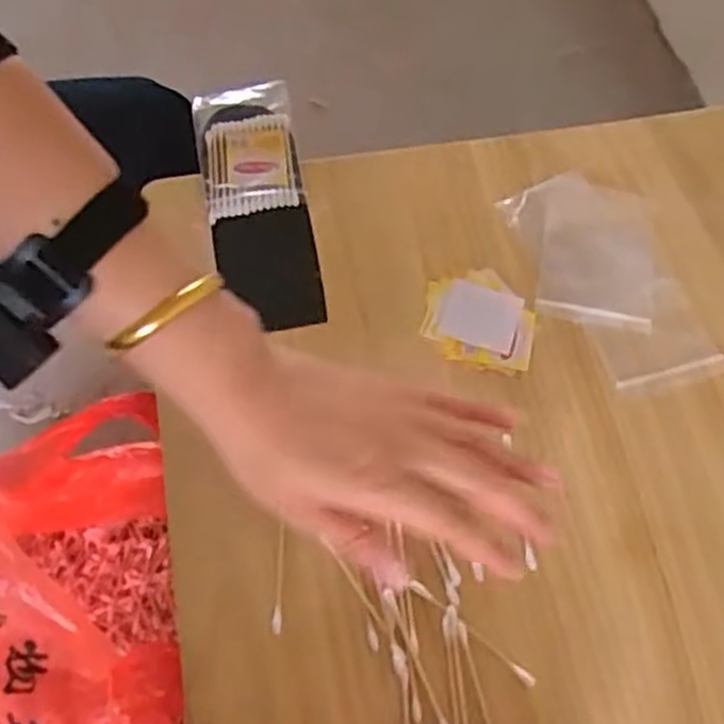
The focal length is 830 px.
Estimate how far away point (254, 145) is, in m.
0.55
